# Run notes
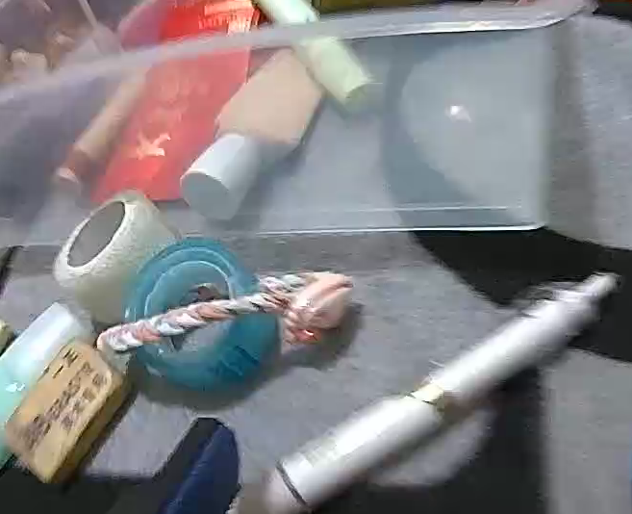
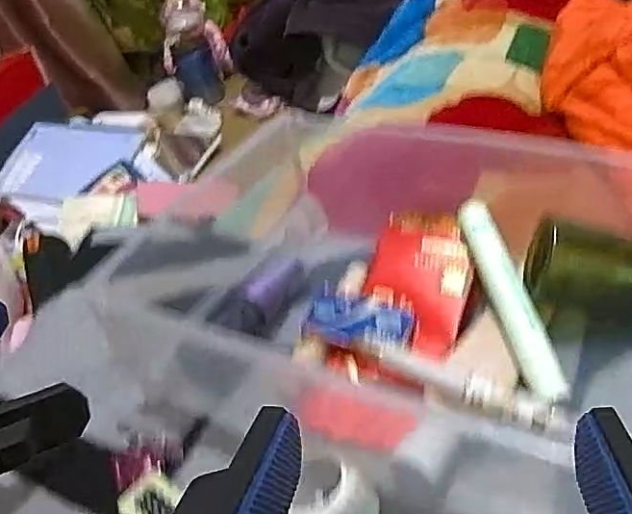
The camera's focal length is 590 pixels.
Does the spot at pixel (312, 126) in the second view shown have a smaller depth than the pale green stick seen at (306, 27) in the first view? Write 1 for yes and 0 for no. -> 0
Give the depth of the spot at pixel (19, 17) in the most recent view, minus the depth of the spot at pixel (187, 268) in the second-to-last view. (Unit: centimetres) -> 144.6 centimetres
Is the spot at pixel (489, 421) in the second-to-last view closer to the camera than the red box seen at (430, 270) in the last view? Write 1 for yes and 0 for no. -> 1
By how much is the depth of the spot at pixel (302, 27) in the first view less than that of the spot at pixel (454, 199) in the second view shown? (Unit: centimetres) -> 17.5 centimetres
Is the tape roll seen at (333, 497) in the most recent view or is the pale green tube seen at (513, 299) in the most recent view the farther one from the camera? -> the pale green tube
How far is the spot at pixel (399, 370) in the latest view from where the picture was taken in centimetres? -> 24.5 centimetres
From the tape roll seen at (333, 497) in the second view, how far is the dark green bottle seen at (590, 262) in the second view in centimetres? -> 14.4 centimetres
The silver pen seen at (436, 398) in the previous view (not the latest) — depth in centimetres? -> 13.1 centimetres
